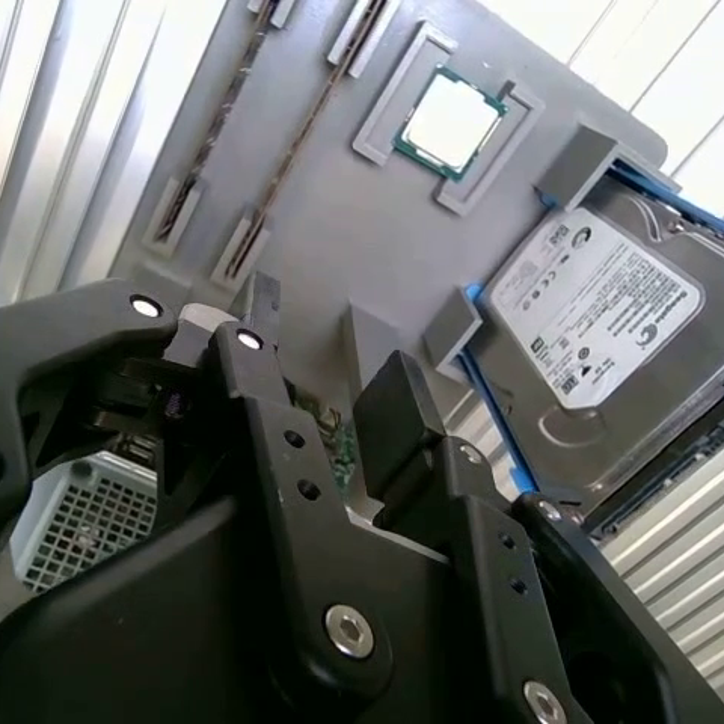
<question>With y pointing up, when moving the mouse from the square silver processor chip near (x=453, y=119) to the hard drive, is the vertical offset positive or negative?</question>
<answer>negative</answer>
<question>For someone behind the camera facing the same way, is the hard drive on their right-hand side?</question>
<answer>yes</answer>
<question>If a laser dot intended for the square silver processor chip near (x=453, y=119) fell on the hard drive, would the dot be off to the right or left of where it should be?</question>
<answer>right</answer>
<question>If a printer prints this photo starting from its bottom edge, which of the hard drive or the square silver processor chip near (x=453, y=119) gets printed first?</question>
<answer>the hard drive</answer>
